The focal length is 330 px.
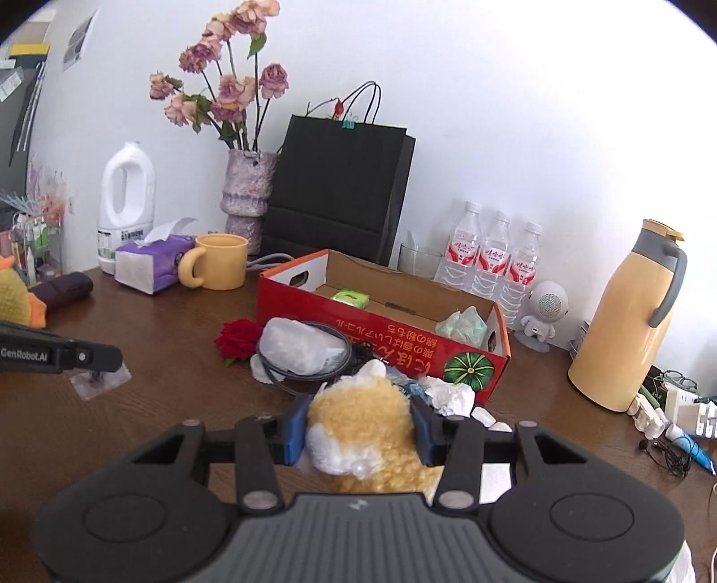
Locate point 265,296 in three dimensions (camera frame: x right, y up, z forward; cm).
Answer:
(-12.7, 3.6, 43.4)

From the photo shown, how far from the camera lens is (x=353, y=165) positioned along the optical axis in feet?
1.879

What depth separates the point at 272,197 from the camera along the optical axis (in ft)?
2.123

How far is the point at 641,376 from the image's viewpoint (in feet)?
1.313

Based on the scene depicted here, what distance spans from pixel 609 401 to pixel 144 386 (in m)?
0.651

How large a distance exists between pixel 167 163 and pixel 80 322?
74.3 centimetres

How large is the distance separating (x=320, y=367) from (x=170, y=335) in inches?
8.42

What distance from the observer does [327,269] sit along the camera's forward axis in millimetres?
641

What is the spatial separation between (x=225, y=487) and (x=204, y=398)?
0.109 meters

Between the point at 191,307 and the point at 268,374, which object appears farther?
the point at 191,307

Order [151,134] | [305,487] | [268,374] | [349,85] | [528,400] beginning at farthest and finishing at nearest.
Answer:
1. [151,134]
2. [349,85]
3. [528,400]
4. [268,374]
5. [305,487]

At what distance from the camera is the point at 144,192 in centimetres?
48.7

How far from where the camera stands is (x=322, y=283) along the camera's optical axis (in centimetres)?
64.3

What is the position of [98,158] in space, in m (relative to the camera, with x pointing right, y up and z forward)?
(-1.116, 0.703, 0.957)

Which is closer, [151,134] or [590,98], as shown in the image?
[590,98]

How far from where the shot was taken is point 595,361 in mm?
449

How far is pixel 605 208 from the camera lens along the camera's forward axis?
0.524m

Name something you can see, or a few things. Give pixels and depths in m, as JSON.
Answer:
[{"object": "toy", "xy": [358, 430], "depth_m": 0.116}, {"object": "table", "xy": [133, 426], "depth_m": 0.238}, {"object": "box", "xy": [381, 332], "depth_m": 0.398}]
